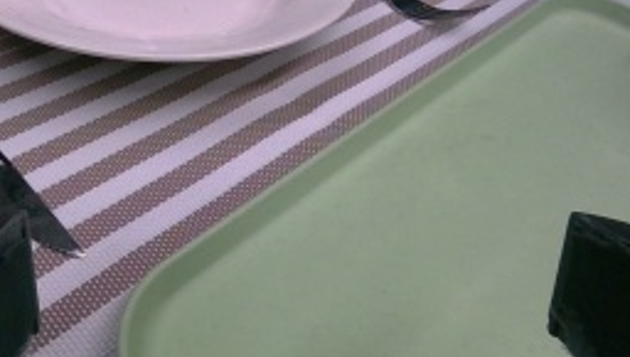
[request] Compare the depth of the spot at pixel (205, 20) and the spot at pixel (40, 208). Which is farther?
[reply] the spot at pixel (205, 20)
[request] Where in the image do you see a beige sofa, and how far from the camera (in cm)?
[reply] I can't spot any beige sofa.
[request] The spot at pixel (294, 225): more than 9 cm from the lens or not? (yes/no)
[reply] yes
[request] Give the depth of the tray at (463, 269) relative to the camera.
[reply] 20.3 cm
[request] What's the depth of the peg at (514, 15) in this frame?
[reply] I can't tell, because I don't see any peg.
